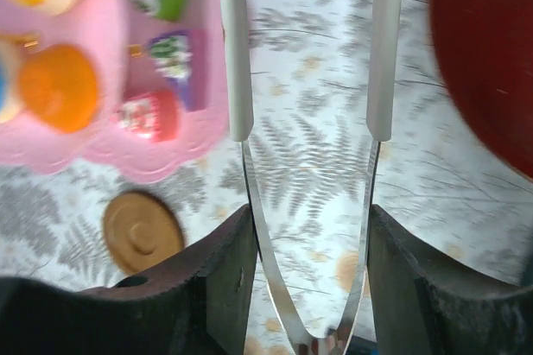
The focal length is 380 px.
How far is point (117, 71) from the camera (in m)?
0.25
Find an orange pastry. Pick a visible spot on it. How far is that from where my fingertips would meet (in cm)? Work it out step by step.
Where the fingertips would meet: at (311, 211), depth: about 14.9 cm
Orange pastry: at (57, 77), depth: about 25.2 cm
Forward = object depth - fingertip depth = 25.2 - 14.9 = 10.3 cm
Right of the fingertips: about -17.4 cm
Down from the fingertips: about -7.9 cm
Distance = sqrt(forward^2 + right^2 + down^2) = sqrt(10.3^2 + (-17.4)^2 + (-7.9)^2) = 21.7 cm
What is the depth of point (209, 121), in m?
0.36
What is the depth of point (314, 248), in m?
0.36
